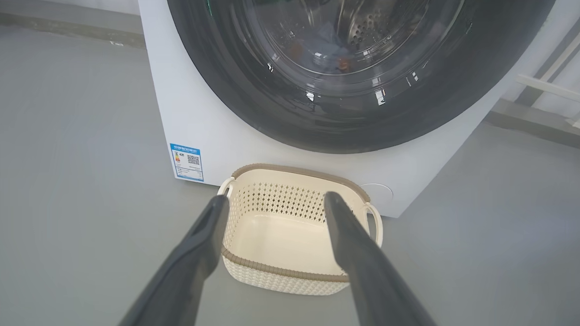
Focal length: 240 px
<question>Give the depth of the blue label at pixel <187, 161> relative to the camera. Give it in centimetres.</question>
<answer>52.4 cm</answer>
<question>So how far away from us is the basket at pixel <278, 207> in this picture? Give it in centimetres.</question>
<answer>56.1 cm</answer>
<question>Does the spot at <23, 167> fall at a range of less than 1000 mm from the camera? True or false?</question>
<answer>True</answer>
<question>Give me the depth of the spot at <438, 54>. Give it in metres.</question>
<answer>0.322 m</answer>
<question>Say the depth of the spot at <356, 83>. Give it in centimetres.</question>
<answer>38.2 cm</answer>
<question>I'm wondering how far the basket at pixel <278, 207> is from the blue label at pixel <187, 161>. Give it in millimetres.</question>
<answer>231 mm</answer>
